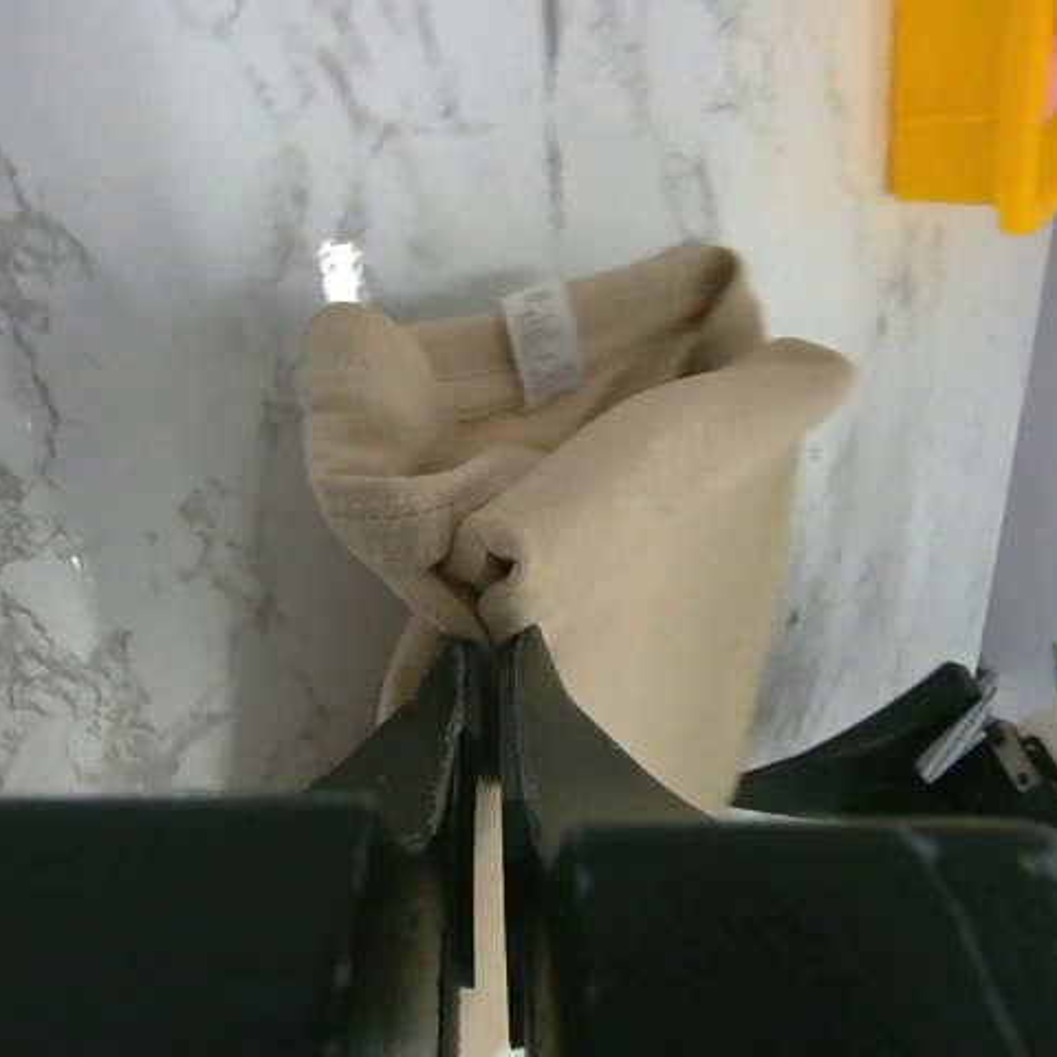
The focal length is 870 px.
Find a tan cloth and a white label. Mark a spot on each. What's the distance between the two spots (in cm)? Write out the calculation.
Tan cloth: at (412, 452), depth ≈ 18.1 cm
White label: at (540, 320), depth ≈ 22.5 cm
Offset across the image ≈ 4.8 cm
Depth offset = 22.5 - 18.1 = 4.4 cm
Distance = √(offset across the image² + depth offset²) = √(4.8² + 4.4²) = 6.5 cm
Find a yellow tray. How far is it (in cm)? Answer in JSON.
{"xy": [970, 137], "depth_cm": 35.2}
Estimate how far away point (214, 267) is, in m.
0.177
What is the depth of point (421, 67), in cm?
20.0
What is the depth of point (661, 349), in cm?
26.0
